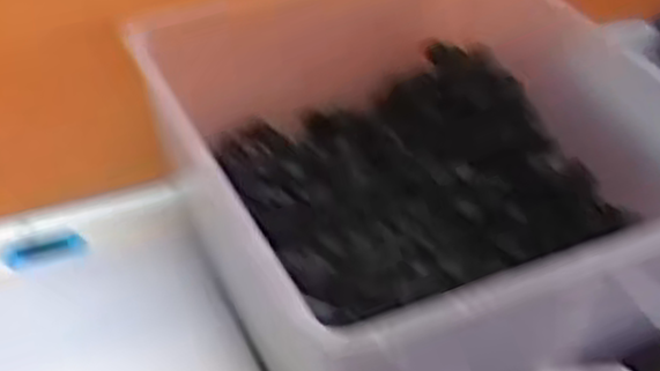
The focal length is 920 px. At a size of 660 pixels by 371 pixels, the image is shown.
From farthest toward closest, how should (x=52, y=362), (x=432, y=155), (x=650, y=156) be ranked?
(x=432, y=155) > (x=650, y=156) > (x=52, y=362)

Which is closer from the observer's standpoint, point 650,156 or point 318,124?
point 650,156

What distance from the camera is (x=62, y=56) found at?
24.05 inches

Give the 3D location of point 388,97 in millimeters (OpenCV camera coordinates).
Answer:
(45, -68, 716)

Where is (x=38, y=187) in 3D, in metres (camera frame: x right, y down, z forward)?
(-0.205, 0.002, 0.640)

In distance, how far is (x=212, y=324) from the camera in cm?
57.4

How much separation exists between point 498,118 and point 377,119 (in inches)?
3.60

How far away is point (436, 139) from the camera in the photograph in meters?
0.70

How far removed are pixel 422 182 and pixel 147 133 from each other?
0.681ft

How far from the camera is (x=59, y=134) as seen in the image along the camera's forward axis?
0.63 metres

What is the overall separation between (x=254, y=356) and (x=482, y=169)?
22.6 cm

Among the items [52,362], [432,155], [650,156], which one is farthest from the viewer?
[432,155]

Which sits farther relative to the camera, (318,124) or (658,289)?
(318,124)

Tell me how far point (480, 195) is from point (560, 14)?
0.14 meters

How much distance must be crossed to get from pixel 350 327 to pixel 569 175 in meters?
0.20

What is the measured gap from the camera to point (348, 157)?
70.7 cm

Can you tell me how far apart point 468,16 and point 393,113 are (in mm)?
95

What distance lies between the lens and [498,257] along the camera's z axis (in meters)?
0.63

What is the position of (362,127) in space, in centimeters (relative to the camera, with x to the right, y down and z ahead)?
(2.5, -4.5, 71.4)

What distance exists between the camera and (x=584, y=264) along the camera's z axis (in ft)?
2.02

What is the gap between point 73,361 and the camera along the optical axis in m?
0.57

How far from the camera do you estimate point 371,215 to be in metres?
0.67
